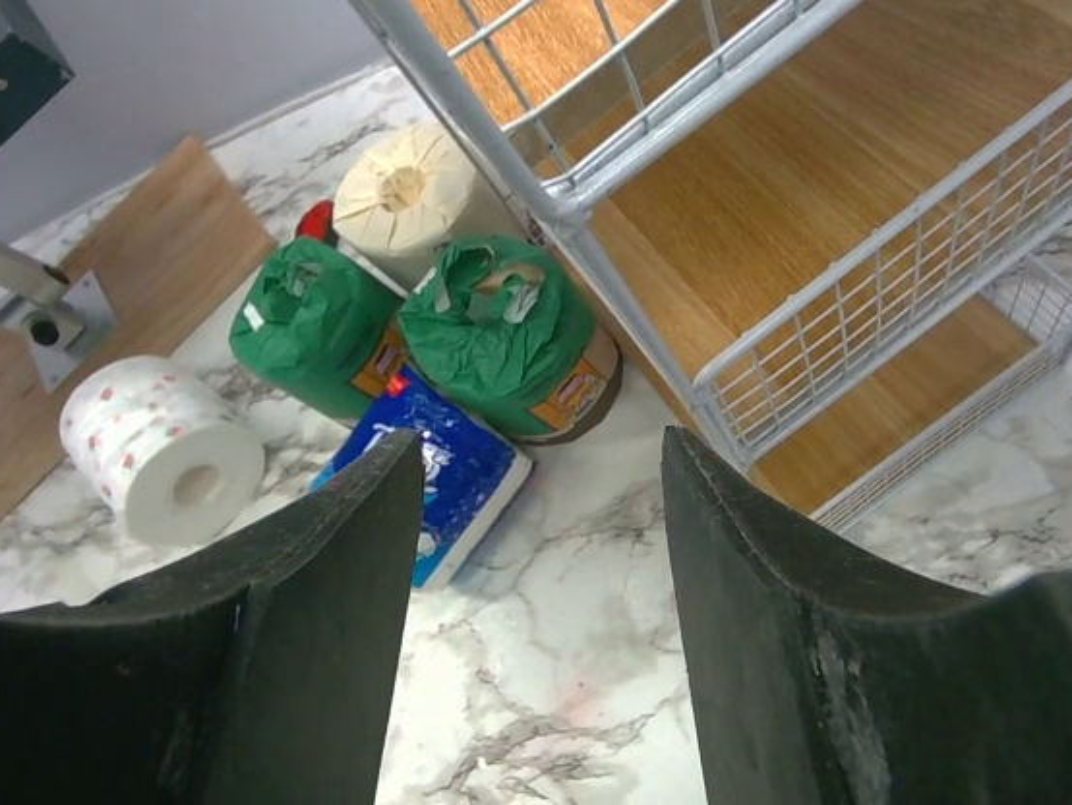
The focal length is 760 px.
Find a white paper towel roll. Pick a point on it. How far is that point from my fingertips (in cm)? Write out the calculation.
Where the fingertips would meet: at (539, 445), depth: about 14.9 cm
White paper towel roll: at (159, 446), depth: about 53.6 cm
Forward = object depth - fingertip depth = 53.6 - 14.9 = 38.7 cm
Right of the fingertips: about -28.6 cm
Down from the fingertips: about 5.2 cm
Straight-line distance = sqrt(forward^2 + right^2 + down^2) = sqrt(38.7^2 + (-28.6)^2 + 5.2^2) = 48.4 cm
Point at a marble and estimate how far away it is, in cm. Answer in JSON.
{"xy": [540, 678], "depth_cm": 48.4}
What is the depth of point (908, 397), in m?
0.454
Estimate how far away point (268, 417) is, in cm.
64.8
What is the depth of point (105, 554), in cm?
65.9
